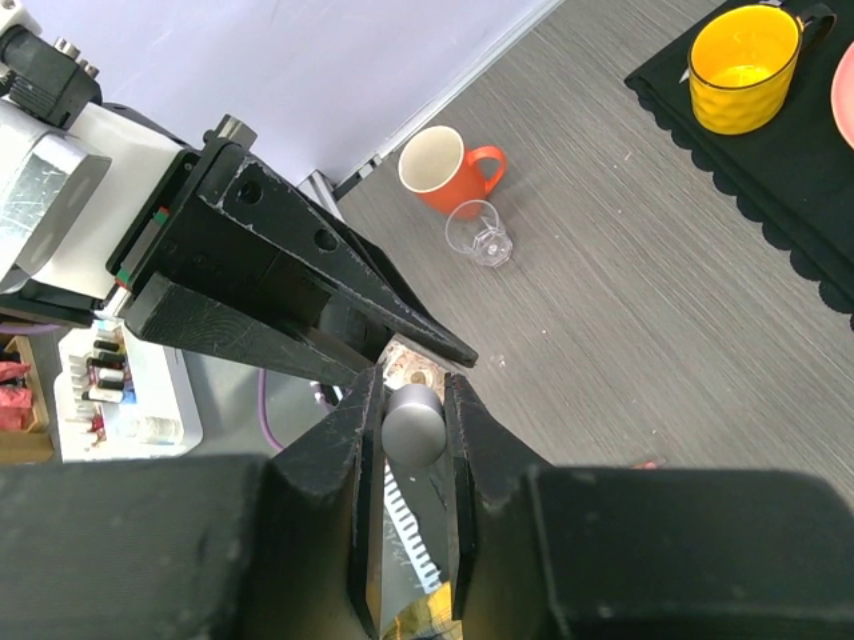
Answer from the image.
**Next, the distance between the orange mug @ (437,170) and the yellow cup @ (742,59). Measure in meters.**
~0.33 metres

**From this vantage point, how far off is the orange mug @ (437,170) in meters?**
~0.61 metres

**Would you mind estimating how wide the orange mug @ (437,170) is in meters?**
~0.11 metres

